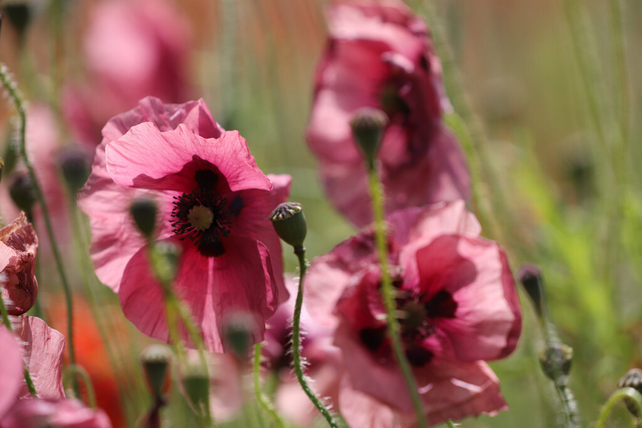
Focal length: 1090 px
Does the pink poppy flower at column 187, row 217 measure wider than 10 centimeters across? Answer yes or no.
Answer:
No
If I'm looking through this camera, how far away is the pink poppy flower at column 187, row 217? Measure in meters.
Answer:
About 0.323 meters
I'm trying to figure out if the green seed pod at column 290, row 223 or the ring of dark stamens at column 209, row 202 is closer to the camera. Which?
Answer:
The green seed pod
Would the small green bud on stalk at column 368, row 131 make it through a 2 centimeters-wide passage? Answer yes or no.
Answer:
Yes
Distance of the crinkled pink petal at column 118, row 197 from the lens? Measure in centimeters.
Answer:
About 31.8 centimeters
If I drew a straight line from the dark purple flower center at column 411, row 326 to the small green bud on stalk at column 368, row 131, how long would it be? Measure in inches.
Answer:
About 2.9 inches
